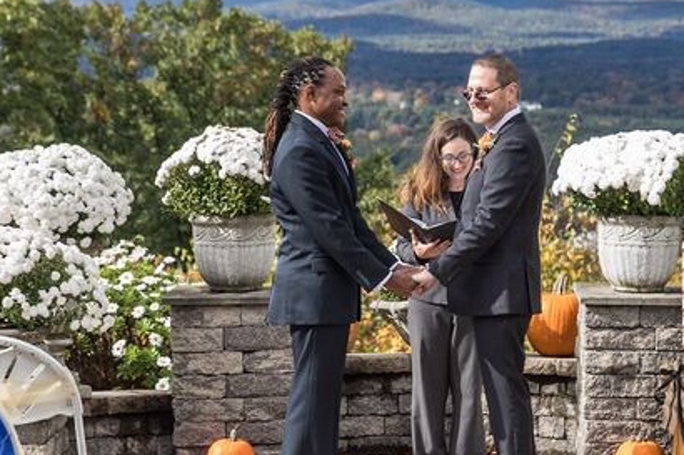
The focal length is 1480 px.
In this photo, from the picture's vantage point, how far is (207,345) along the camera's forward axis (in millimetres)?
6629

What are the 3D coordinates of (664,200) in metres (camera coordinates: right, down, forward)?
(1.39, -0.11, 6.33)

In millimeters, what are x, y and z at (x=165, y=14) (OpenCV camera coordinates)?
(-4600, -5587, 38905)

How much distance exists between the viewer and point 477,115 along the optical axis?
5.73 metres

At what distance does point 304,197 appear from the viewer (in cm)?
549

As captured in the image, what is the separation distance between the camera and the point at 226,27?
3758 cm

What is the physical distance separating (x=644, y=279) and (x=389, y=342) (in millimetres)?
4046

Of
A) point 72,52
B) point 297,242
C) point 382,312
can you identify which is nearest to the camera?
point 297,242

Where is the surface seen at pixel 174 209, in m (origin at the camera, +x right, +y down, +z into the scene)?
(-0.73, -0.08, 6.57)

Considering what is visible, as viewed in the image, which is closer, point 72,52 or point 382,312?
point 382,312

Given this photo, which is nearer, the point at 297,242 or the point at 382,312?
the point at 297,242

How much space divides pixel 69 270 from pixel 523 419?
1.90m

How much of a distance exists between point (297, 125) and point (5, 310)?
1.38 m

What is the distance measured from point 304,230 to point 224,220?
106cm

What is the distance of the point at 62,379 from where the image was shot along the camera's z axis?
4.09 meters

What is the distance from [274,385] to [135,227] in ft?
75.0

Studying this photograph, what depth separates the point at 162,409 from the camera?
267 inches

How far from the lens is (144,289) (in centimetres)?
756

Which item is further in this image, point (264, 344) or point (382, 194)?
point (382, 194)

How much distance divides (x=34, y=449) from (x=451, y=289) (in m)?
1.74

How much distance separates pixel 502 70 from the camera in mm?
5669

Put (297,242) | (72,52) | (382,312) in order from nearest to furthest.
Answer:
(297,242)
(382,312)
(72,52)

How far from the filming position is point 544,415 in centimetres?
696
